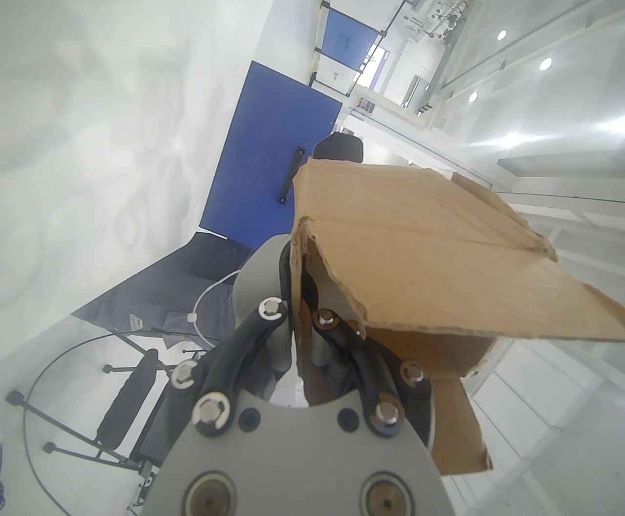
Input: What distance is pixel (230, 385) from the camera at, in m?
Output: Close to 0.07 m.
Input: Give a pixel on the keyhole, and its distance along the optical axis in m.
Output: The camera can't see the keyhole from here.
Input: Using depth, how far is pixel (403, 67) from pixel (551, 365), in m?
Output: Straight line: 6.93 m.
